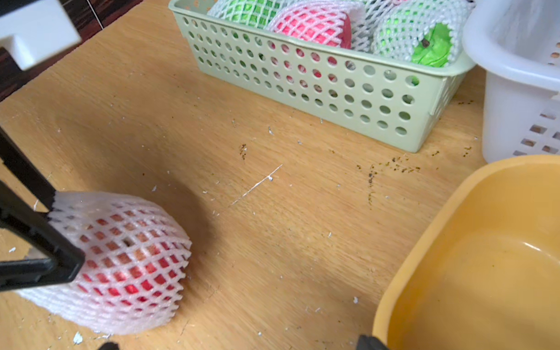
Operator: Which is nearest the camera out of the surface at (117, 307) and the surface at (304, 55)? Use a full sentence.
Robot: Of the surface at (117, 307) and the surface at (304, 55), the camera is closer to the surface at (117, 307).
Operator: Estimate the camera's range to the surface at (301, 12). Use a full sentence.
Robot: Along the camera's viewing axis, the surface at (301, 12) is 28cm out.
Operator: Which lies at the greater depth: the surface at (314, 218) or the surface at (278, 69)? Use a full sentence.
Robot: Of the surface at (314, 218) and the surface at (278, 69), the one with the larger depth is the surface at (278, 69).
Operator: What's the distance from my viewpoint to the surface at (273, 193)? Use a full sentence.
Robot: From the lens, the surface at (273, 193) is about 27cm away.
